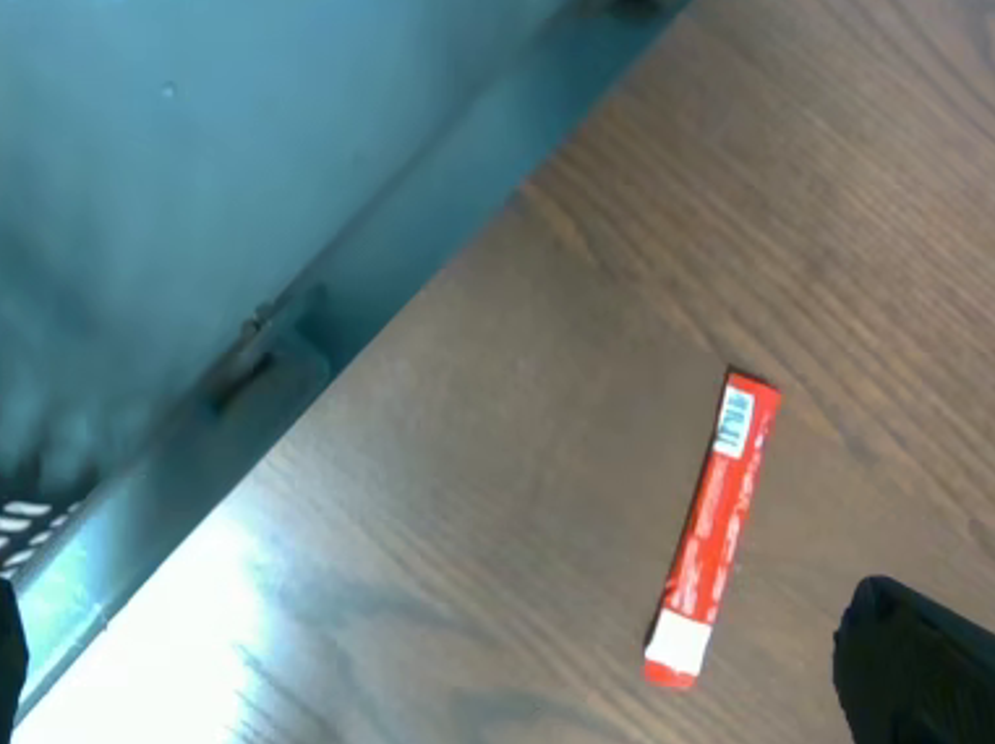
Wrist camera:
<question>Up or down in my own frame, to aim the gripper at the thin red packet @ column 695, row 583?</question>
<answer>down</answer>
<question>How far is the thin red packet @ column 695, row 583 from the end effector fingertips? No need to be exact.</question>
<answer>~37 centimeters</answer>
